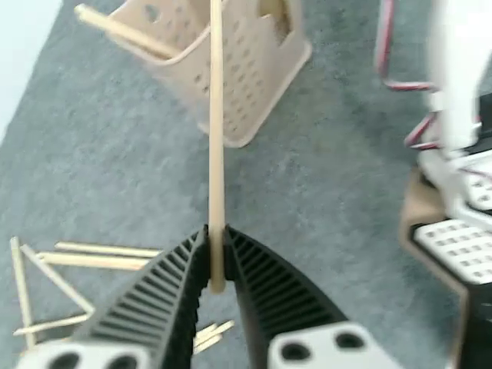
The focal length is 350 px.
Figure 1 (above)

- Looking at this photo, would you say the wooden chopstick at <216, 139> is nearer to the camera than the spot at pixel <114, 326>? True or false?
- False
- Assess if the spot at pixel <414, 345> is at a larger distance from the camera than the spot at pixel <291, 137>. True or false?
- False
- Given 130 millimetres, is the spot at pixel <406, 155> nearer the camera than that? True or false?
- False
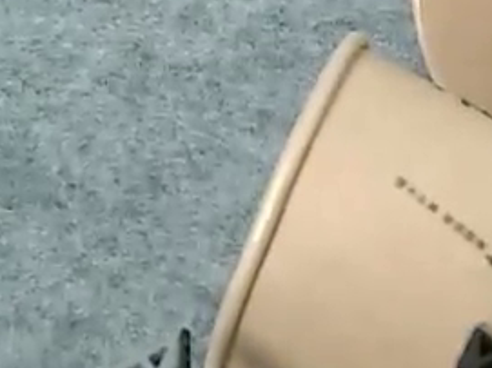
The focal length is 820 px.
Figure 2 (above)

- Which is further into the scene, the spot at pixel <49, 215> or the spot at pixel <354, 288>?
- The spot at pixel <49, 215>
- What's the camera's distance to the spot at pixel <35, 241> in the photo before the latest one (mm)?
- 421 millimetres
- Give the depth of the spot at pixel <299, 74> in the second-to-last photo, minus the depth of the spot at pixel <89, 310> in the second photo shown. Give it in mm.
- 192 millimetres
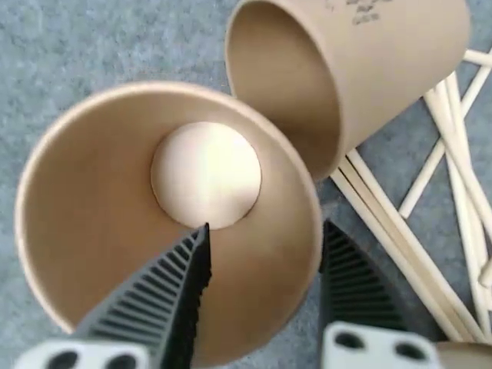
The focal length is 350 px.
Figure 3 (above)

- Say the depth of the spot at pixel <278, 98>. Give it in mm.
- 172 millimetres
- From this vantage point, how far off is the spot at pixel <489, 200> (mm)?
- 187 millimetres
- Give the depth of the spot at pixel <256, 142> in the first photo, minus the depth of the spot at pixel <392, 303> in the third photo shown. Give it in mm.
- 282 millimetres
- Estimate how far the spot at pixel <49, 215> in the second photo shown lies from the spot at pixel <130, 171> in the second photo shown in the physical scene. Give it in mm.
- 22 millimetres
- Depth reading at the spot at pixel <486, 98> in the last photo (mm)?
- 197 millimetres
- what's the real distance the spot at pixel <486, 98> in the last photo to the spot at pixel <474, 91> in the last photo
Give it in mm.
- 8 millimetres
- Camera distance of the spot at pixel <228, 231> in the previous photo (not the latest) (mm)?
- 196 millimetres
